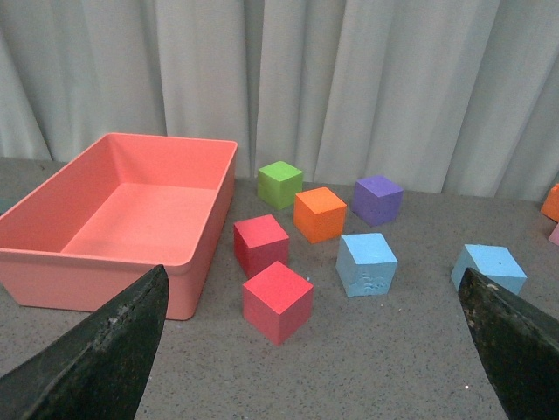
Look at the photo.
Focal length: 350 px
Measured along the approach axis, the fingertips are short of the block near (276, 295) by 21.3 cm.
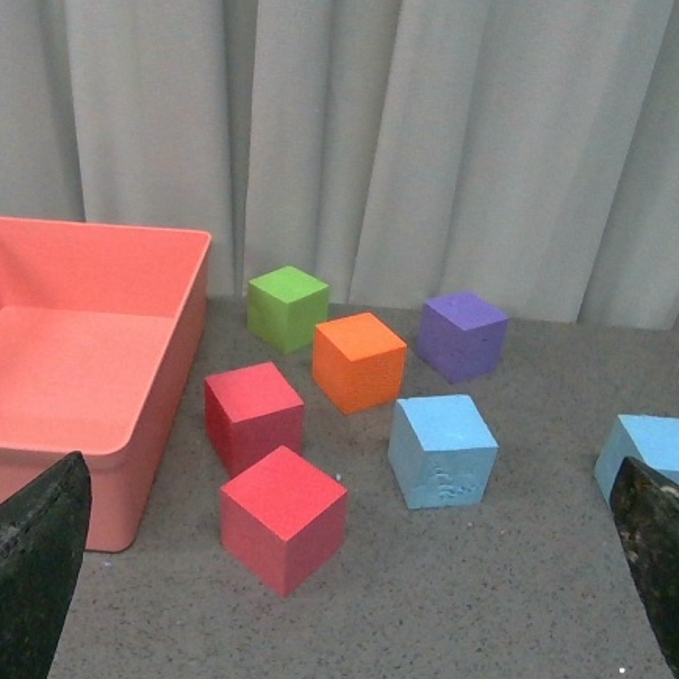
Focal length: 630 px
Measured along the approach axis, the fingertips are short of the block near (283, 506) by 21.4 cm.
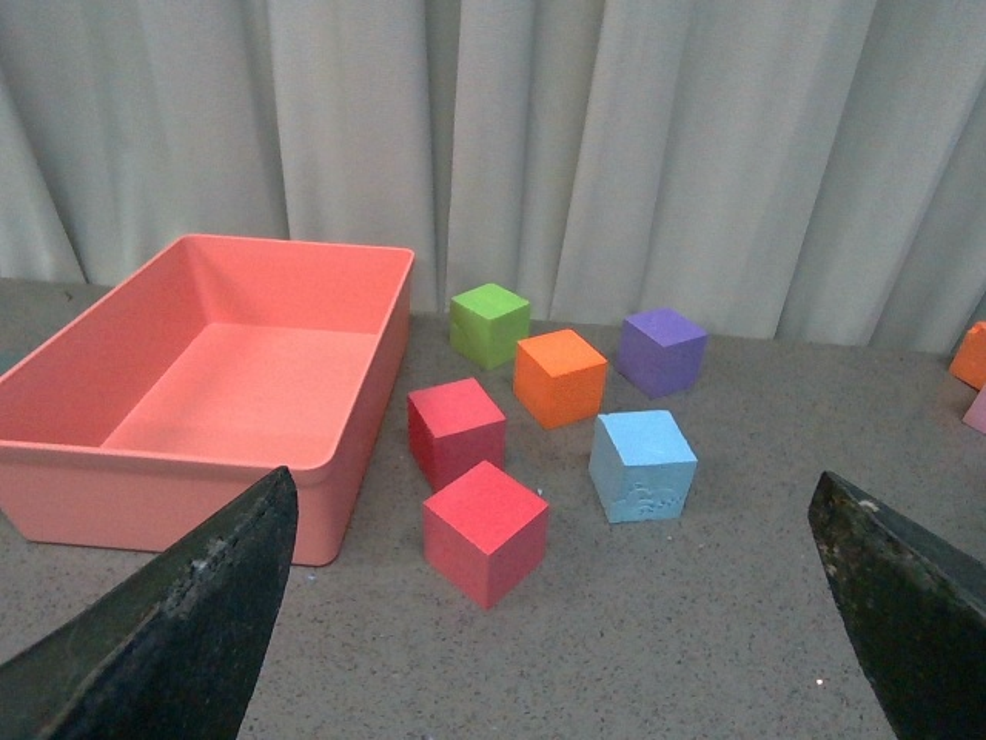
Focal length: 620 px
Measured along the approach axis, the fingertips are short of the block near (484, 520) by 21.3 cm.
